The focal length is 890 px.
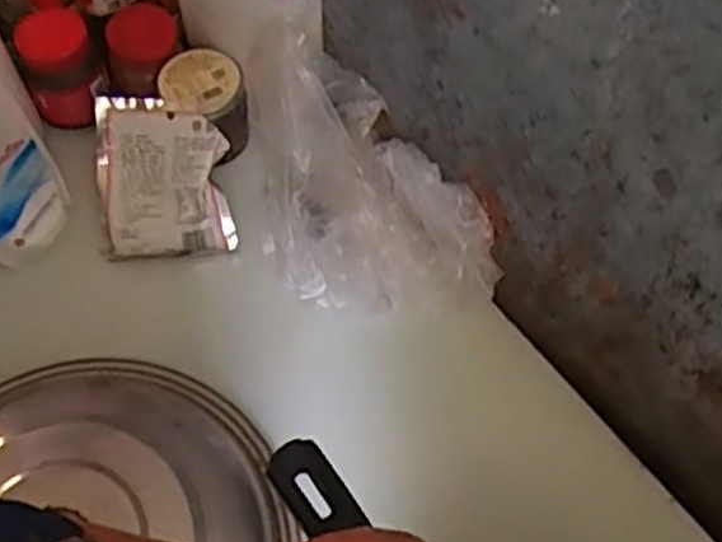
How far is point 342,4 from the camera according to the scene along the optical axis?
0.821 m

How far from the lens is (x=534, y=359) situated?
86.6 cm

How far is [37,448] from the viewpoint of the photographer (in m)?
0.740

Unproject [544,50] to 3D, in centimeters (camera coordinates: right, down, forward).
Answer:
(12.5, -15.1, 61.3)

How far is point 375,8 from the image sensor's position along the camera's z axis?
77.9 cm

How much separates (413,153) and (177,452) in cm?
34.6

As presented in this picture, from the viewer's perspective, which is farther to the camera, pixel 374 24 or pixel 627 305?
pixel 374 24

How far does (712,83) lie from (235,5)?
501mm

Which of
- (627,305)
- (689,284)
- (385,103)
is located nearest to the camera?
(689,284)

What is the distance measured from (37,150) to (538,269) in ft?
1.644

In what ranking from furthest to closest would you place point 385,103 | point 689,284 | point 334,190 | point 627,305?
point 385,103
point 334,190
point 627,305
point 689,284

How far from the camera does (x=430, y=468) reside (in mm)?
820

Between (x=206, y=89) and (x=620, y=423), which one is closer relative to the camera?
(x=620, y=423)

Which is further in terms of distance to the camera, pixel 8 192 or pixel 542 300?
pixel 8 192

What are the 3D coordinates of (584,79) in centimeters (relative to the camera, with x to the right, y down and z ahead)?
(14.6, -12.6, 59.0)

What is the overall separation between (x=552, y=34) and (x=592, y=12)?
4.7cm

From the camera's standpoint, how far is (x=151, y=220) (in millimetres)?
883

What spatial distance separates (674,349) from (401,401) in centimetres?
26.5

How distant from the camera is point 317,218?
776 millimetres

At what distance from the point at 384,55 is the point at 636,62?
314 millimetres

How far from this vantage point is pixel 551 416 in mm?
855

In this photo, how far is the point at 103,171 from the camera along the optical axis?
0.874 meters

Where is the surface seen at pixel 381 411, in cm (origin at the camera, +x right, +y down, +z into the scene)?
(1.9, 13.1, 83.7)
